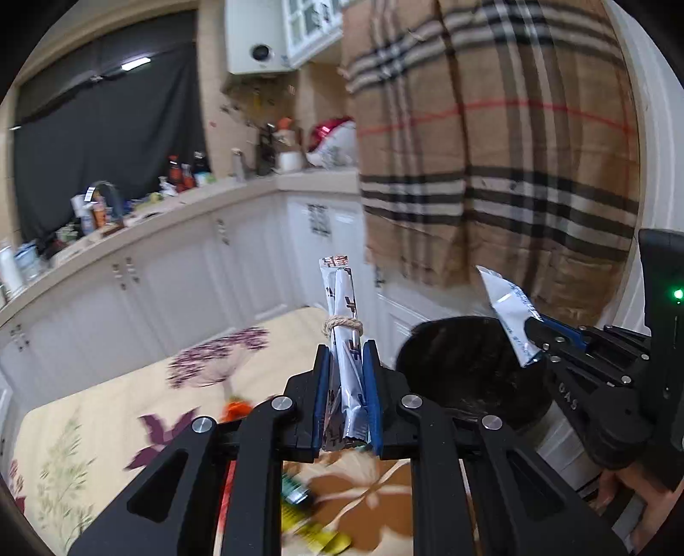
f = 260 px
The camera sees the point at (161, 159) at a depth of 1159 mm.
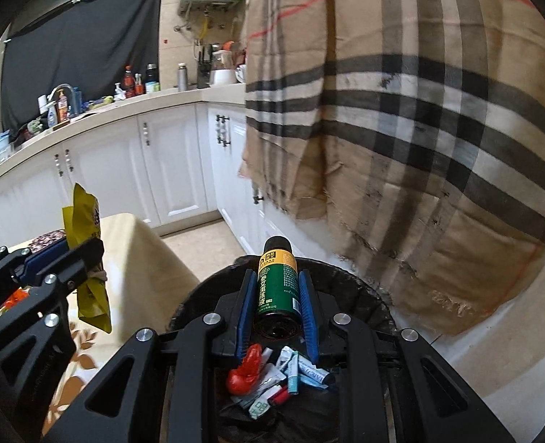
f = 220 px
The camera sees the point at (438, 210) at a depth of 162 mm.
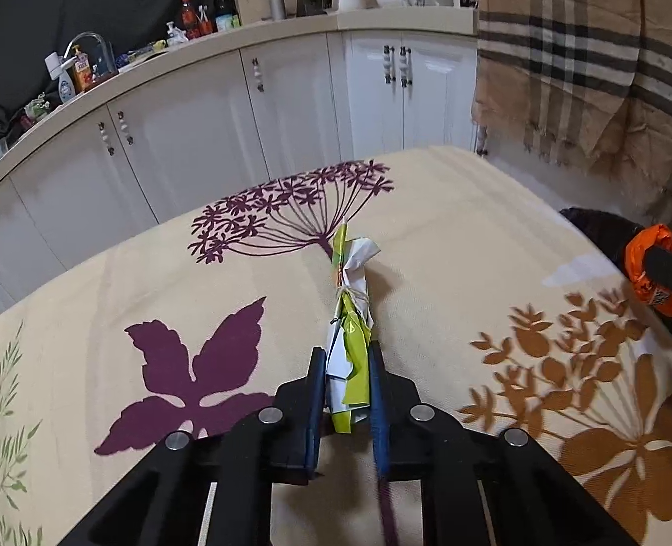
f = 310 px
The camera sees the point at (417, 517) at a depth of 86 mm.
